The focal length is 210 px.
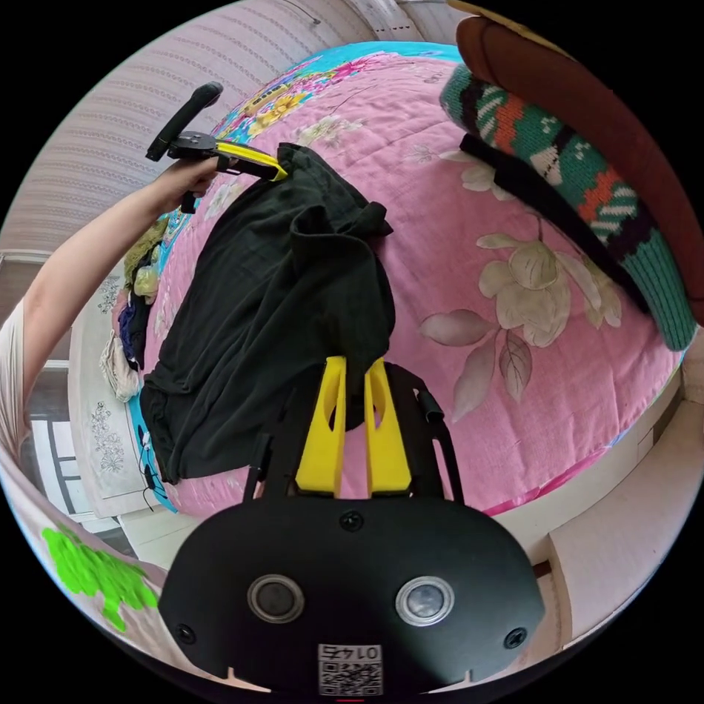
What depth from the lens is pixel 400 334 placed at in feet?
0.645

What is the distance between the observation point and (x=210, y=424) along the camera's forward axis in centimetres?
32.7

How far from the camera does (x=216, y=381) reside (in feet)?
1.005

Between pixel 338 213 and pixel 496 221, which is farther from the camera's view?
pixel 338 213

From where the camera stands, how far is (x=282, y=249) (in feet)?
0.905

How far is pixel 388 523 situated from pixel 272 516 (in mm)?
31

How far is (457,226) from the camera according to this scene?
0.566ft

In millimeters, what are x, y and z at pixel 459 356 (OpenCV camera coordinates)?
(97, 3, 171)

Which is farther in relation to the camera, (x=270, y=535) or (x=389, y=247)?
(x=389, y=247)

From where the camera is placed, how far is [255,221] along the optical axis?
0.304m

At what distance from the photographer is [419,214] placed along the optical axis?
0.189m

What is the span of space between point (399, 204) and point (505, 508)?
364 millimetres

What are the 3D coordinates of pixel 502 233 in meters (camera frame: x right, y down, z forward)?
(0.148, -0.119, 0.153)

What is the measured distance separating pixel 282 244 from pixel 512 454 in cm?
38.7

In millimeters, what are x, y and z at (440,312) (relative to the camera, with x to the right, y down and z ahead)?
(82, -37, 179)

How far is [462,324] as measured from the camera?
0.559ft

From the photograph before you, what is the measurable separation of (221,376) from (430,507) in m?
0.344

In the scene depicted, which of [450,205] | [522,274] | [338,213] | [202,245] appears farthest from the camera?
[202,245]

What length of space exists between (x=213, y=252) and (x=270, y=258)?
19.8 cm

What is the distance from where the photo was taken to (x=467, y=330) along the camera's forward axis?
168 millimetres

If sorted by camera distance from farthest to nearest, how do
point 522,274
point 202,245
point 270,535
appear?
point 202,245
point 522,274
point 270,535

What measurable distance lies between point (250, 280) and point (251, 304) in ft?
0.173

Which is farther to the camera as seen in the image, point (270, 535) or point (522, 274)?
point (522, 274)
